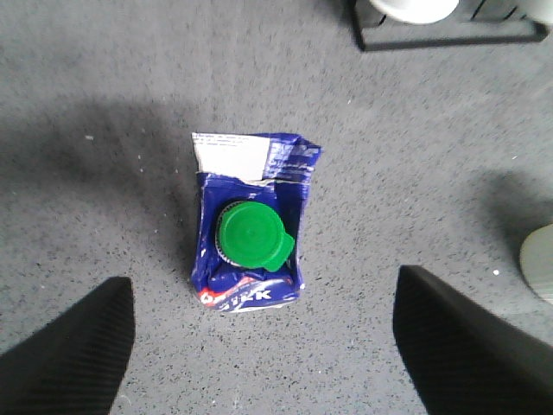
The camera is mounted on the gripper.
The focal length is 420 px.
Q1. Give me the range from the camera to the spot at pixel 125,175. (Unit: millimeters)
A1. 405 mm.

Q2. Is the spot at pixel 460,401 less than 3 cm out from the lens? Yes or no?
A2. No.

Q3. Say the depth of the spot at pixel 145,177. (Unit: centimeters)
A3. 40.6 cm.

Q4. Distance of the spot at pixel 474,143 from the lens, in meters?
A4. 0.459 m.

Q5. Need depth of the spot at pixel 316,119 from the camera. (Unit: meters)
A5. 0.448 m.

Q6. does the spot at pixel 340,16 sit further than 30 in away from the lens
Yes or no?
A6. No.

